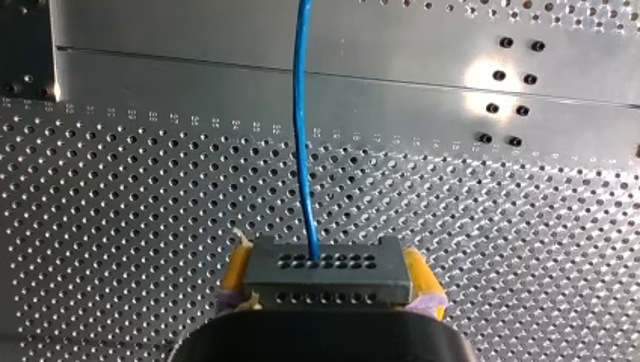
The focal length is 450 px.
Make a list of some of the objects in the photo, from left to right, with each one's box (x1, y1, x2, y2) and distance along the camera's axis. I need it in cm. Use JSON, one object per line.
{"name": "black metal plate", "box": [0, 0, 56, 101], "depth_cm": 41.7}
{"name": "black screw", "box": [5, 83, 23, 95], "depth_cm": 43.0}

